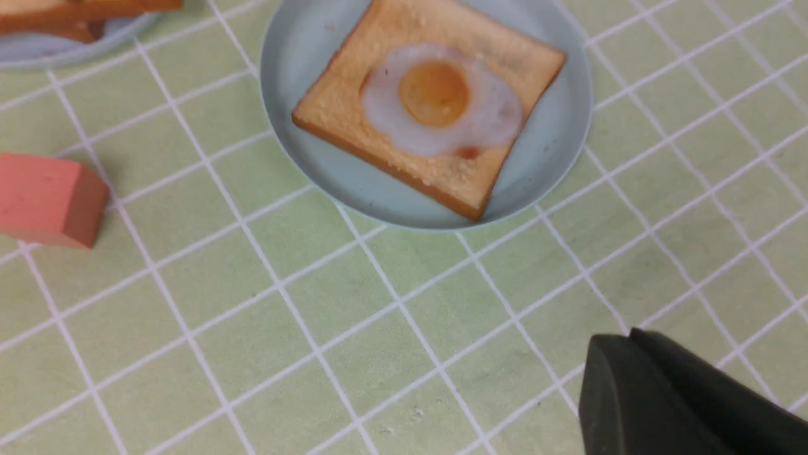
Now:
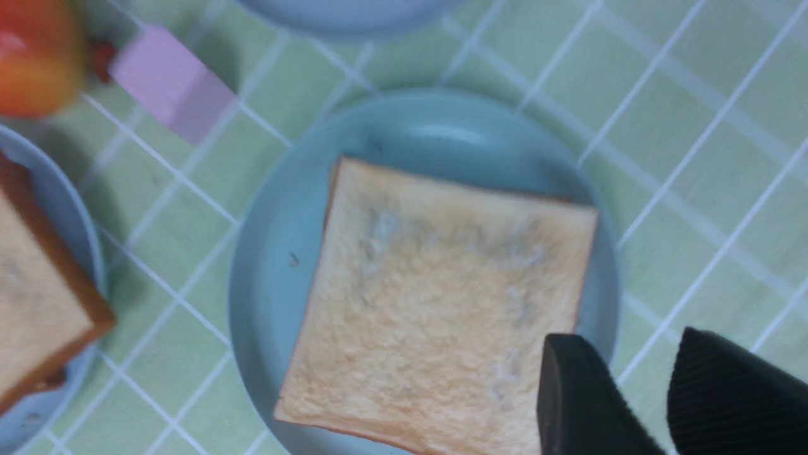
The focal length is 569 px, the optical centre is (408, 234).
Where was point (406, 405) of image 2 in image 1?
[390, 148]
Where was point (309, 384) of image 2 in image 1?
[315, 104]
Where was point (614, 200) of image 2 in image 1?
[599, 78]
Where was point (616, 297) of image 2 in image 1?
[578, 140]
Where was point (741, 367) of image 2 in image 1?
on the gripper
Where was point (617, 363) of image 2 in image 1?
[560, 194]
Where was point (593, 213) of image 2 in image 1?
[588, 57]
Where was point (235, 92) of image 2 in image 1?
out of view
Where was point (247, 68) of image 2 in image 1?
out of view
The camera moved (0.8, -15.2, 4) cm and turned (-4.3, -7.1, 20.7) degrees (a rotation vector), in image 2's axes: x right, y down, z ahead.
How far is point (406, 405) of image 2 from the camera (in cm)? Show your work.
Same point in image 1: (390, 148)
Lens distortion: small
Without the rotation = (390, 148) rotated by (4.3, 7.1, -20.7) degrees = (422, 104)
Parallax in y = 104 - 405 = -301 px
Pixels from centre = 104 - 234 = -130 px
Depth = (focal length * move down - pixels from centre * move ahead) / parallax = (569 * (-15.2) - (-130) * 4) / (-301) = (-8648.8 - (-520)) / (-301) = -8128.8 / (-301) = 27.0 cm
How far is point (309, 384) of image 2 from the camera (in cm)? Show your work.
Same point in image 1: (315, 104)
Lens distortion: small
Without the rotation = (315, 104) rotated by (4.3, 7.1, -20.7) degrees = (336, 91)
Parallax in y = 91 - 384 = -293 px
Pixels from centre = 91 - 234 = -143 px
Depth = (focal length * move down - pixels from centre * move ahead) / parallax = (569 * (-15.2) - (-143) * 4) / (-293) = (-8648.8 - (-572)) / (-293) = -8076.8 / (-293) = 27.6 cm
